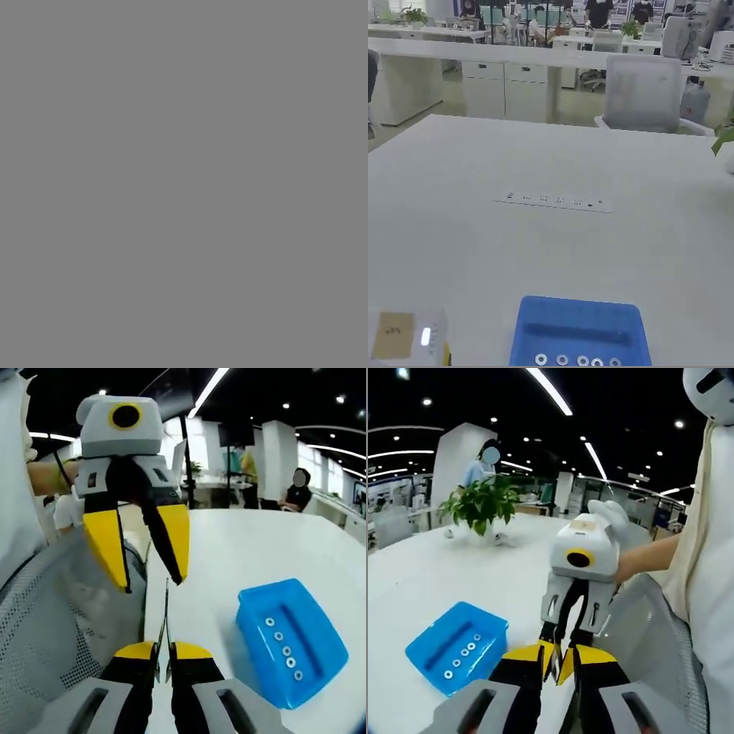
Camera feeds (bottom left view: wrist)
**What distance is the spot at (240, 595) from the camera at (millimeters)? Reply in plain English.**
199 mm, roughly.

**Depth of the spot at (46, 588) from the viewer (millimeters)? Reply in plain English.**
Approximately 133 mm.

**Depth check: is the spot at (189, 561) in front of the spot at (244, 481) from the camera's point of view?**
yep

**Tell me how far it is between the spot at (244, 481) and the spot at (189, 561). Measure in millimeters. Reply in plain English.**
They're about 2176 mm apart.

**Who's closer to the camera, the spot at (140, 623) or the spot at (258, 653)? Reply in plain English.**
The spot at (258, 653) sits closer.

